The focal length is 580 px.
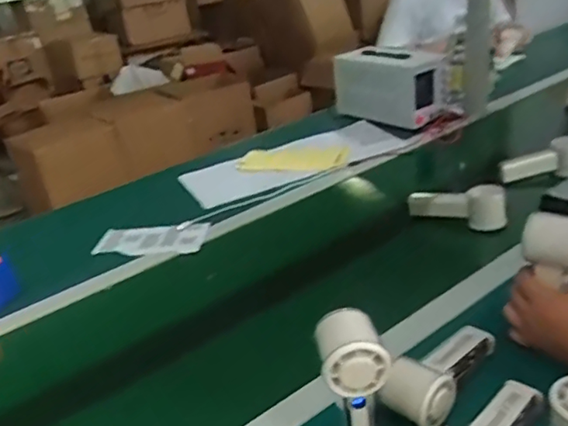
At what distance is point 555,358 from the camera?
62.3cm

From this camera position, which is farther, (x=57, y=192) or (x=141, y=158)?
(x=57, y=192)

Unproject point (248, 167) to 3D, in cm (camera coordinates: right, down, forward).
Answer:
(-7.6, -9.7, 125.4)

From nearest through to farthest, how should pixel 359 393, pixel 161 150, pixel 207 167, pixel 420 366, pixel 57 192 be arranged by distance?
pixel 359 393 < pixel 420 366 < pixel 207 167 < pixel 161 150 < pixel 57 192

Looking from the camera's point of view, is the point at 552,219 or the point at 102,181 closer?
the point at 552,219

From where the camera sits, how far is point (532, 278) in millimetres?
627

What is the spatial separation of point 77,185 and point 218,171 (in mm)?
1233

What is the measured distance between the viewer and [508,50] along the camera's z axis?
5.689 ft

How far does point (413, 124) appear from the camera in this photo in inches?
53.43

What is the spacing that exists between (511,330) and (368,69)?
843 mm

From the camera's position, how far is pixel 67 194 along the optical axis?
7.632 ft

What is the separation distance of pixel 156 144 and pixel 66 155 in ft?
1.518

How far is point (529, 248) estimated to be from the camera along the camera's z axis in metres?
0.631

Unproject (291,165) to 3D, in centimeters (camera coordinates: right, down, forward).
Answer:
(1.5, -10.0, 123.3)

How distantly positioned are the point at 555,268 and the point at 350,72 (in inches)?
35.55

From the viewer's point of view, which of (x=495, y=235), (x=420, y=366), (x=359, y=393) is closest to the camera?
(x=359, y=393)

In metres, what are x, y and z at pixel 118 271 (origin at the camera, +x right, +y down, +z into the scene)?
(-0.277, 0.099, 0.964)

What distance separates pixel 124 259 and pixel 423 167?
71.0cm

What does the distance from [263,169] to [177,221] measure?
0.253 meters

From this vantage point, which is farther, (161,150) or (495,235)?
(161,150)

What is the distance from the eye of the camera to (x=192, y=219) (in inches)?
41.93

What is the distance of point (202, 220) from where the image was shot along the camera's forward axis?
41.33 inches

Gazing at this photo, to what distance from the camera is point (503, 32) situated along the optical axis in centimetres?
170.5
